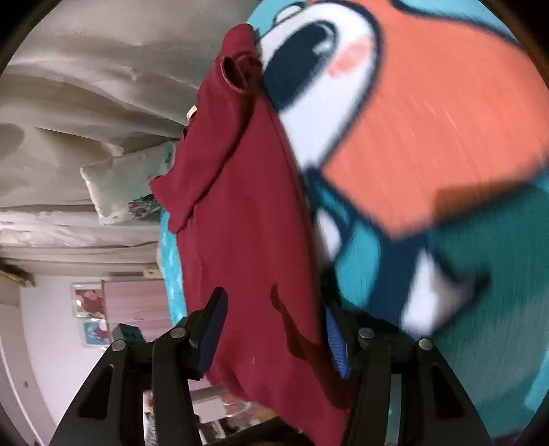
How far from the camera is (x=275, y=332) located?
0.144 meters

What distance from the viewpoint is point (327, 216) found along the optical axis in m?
0.116

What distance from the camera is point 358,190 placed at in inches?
3.91

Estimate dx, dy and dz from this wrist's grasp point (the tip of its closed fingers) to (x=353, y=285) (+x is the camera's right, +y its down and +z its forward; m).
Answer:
(0.042, -0.011, -0.028)

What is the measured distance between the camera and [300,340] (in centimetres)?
11.6

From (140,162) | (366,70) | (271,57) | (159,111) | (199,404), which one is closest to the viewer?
(366,70)

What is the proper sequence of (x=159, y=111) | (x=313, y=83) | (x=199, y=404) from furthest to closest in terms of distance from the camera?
1. (x=199, y=404)
2. (x=159, y=111)
3. (x=313, y=83)

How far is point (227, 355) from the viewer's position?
0.202 meters

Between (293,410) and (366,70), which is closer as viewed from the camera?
(366,70)

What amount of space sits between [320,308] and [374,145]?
9.2cm

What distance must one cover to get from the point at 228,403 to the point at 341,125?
2271 mm

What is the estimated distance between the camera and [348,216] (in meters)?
0.105

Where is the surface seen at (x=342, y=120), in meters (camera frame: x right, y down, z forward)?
(0.041, -0.067, 0.104)

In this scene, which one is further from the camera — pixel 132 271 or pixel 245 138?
pixel 132 271

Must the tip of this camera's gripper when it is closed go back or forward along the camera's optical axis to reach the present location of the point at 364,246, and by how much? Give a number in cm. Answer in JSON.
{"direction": "back", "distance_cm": 3.2}

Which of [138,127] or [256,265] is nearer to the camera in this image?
[256,265]

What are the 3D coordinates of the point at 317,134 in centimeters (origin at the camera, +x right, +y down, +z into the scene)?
(2.9, -6.4, 12.0)

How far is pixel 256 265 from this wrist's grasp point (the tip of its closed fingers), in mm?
41

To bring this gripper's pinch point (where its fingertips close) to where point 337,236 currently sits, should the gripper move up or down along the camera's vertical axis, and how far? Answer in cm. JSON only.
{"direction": "up", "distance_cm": 3.7}

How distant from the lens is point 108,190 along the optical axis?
42.8 centimetres

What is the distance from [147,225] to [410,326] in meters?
0.880

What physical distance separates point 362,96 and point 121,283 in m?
2.121

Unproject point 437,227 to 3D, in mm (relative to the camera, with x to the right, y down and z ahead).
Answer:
(68, -4, 67)

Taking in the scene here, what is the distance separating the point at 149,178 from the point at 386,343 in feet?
2.022

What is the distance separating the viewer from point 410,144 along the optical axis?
0.242 ft

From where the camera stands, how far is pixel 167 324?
5.547 ft

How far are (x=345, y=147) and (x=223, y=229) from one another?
0.141m
